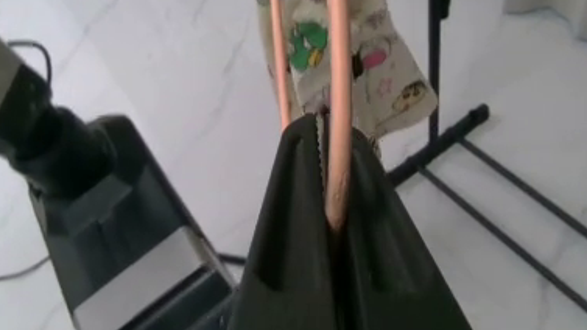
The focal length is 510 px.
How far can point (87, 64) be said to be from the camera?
6.192ft

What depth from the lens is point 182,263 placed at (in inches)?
18.78

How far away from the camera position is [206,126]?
5.144 feet

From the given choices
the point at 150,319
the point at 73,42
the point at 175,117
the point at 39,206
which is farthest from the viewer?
the point at 73,42

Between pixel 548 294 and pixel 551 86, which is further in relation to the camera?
pixel 551 86

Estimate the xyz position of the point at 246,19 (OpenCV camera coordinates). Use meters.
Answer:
(-0.174, -0.537, 1.834)

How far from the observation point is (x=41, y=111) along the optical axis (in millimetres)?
484

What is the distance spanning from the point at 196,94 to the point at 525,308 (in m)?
1.134

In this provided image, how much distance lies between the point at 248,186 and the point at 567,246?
2.612 ft

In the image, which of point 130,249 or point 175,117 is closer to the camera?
point 130,249

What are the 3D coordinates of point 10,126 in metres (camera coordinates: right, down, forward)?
(-0.261, -0.035, 0.452)

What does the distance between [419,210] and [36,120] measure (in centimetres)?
98.0

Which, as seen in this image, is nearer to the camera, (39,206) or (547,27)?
(39,206)

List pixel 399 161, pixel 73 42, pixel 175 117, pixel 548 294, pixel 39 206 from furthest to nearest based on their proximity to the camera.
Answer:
pixel 73 42
pixel 175 117
pixel 399 161
pixel 548 294
pixel 39 206

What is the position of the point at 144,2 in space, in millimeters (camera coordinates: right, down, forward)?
(-623, -678, 2050)

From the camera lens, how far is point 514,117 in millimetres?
1381

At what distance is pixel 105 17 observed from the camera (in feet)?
6.693

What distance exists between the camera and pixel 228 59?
173.0cm

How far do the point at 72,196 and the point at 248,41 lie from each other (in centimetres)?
130.0

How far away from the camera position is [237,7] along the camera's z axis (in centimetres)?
189.2

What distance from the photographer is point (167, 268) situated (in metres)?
0.481

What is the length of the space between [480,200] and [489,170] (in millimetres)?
94

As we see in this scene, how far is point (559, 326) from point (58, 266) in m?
0.989
